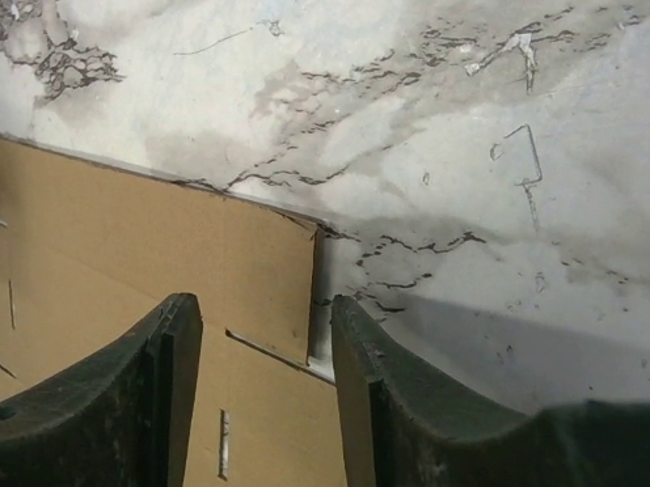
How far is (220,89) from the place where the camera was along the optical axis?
182 mm

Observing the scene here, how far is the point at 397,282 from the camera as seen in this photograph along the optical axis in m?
0.154

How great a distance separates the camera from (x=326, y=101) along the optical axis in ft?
0.516

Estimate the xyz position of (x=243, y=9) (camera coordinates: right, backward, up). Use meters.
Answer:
(-0.025, -0.170, 0.071)

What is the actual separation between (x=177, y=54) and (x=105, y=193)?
0.072 metres

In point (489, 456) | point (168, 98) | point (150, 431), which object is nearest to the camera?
point (489, 456)

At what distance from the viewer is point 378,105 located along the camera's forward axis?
5.83 inches

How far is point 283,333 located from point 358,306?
57mm

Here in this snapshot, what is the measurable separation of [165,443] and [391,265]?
0.251ft

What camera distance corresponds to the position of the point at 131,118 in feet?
0.698

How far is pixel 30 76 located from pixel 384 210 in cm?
19.8

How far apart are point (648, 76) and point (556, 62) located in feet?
0.057

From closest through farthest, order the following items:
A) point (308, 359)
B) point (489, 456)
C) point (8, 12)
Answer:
point (489, 456) → point (308, 359) → point (8, 12)

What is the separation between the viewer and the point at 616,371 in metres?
0.125

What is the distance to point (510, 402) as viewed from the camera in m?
0.140

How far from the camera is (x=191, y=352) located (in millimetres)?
132

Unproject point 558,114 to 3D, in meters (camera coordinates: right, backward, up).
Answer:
(0.049, -0.123, 0.027)

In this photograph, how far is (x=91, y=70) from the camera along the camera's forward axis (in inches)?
8.82

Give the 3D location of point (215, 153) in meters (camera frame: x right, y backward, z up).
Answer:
(-0.037, -0.188, 0.030)

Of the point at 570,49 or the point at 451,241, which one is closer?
the point at 570,49

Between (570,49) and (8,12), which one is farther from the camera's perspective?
(8,12)

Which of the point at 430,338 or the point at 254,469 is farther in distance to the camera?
the point at 254,469

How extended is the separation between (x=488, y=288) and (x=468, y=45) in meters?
0.057
